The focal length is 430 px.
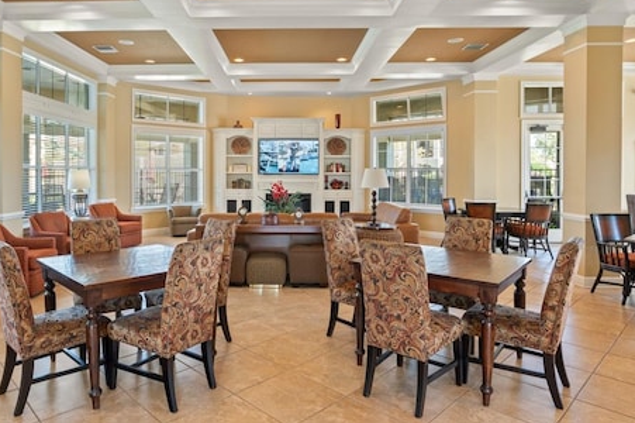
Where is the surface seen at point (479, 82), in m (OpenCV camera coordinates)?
(3.06, -2.47, 8.52)

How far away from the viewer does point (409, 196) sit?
10146 mm

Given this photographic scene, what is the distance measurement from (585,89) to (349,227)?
378 cm

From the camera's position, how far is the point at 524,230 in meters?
7.48

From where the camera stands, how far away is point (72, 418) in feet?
8.04

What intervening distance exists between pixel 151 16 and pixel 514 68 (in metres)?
6.65

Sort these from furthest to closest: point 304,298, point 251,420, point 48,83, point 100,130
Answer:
point 100,130
point 48,83
point 304,298
point 251,420

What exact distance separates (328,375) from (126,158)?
7294mm

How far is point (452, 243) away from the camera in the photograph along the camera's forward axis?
409 cm

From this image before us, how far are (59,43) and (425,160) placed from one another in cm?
739

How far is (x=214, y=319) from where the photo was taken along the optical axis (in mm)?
2913

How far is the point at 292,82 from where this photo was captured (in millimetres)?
9331

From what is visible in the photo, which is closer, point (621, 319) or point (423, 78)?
point (621, 319)

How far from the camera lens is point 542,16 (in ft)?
17.9

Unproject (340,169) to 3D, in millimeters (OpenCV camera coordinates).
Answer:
(512, -1016, 10546)

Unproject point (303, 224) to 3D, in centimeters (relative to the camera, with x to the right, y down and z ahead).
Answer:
(-20, 17, 569)

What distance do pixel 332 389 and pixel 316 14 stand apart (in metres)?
4.12

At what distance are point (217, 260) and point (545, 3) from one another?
5080mm

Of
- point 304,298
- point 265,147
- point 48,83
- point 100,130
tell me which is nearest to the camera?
point 304,298

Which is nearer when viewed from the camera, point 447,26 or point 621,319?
point 621,319

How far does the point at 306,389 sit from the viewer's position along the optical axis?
2.91m

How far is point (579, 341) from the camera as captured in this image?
3.96 m

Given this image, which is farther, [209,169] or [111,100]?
[209,169]
